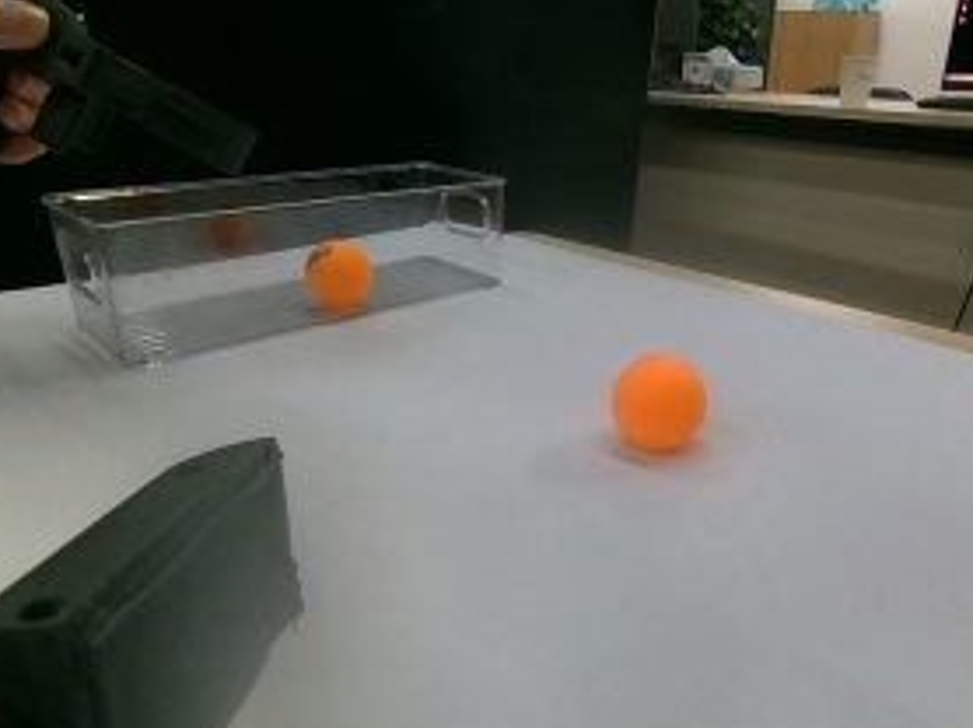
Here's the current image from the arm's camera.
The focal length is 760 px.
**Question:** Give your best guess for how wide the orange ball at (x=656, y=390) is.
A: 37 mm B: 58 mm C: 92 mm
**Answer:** A

